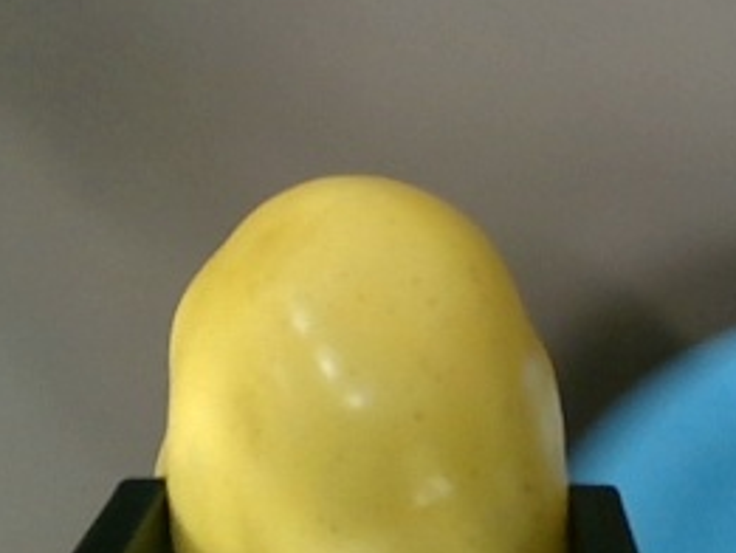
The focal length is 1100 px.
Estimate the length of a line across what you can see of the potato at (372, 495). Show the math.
Real size ≈ 5.3 cm
Opposite edges: (170, 495), (565, 495)
Size in the image = 565 - 170 = 395 px
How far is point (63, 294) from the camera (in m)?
0.315
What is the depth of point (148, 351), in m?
0.314
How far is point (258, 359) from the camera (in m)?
0.138
